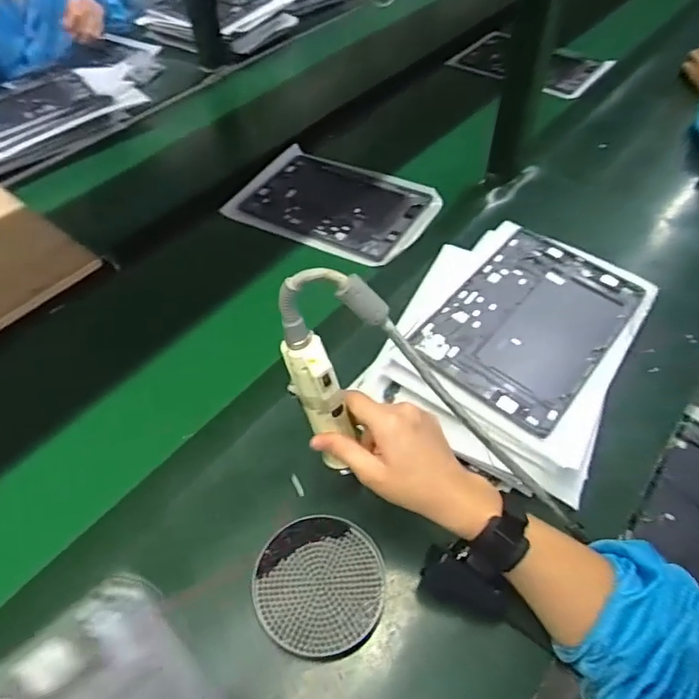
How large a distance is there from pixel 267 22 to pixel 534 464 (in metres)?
1.088

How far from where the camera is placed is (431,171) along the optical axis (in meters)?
1.095

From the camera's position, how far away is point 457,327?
0.586m

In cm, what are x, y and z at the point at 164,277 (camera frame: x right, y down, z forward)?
(-25.9, -10.2, 76.3)

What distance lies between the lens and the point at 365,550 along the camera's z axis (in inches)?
19.43

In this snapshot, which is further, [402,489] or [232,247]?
[232,247]

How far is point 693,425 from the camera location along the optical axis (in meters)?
0.793

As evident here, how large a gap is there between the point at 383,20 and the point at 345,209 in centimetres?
72.4

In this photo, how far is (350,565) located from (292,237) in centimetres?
46.7

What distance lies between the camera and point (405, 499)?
1.442ft

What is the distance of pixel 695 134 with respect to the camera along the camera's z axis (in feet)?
2.766

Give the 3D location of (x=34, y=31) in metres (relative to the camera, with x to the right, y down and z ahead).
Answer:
(-0.719, -0.726, 1.241)

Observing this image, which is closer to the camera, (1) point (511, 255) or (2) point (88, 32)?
(1) point (511, 255)

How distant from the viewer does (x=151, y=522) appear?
20.41 inches

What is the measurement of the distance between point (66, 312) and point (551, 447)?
0.618m

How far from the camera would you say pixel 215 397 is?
598 mm

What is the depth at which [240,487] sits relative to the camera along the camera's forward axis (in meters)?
0.536

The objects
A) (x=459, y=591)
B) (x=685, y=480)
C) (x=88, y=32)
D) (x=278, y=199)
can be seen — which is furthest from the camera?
(x=88, y=32)

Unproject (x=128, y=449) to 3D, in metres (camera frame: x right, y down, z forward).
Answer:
(-0.232, 0.105, 0.570)

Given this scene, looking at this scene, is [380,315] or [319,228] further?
[319,228]

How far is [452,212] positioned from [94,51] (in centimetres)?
103.1

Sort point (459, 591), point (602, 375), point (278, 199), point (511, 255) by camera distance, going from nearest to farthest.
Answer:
1. point (459, 591)
2. point (602, 375)
3. point (511, 255)
4. point (278, 199)

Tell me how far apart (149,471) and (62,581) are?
4.75 inches
